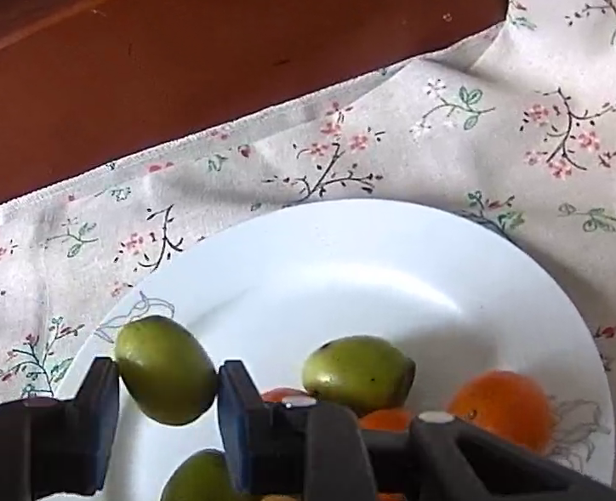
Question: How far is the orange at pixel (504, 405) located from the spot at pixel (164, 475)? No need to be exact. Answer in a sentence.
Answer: The distance of the orange at pixel (504, 405) from the spot at pixel (164, 475) is about 121 millimetres.

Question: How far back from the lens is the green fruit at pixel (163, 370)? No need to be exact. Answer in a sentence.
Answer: By my estimate, the green fruit at pixel (163, 370) is 137 millimetres from the camera.

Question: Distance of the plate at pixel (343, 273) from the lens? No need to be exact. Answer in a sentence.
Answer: The plate at pixel (343, 273) sits 251 millimetres from the camera.

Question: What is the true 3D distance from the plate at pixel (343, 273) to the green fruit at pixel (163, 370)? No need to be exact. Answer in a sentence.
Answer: The 3D distance between the plate at pixel (343, 273) and the green fruit at pixel (163, 370) comes to 124 millimetres.

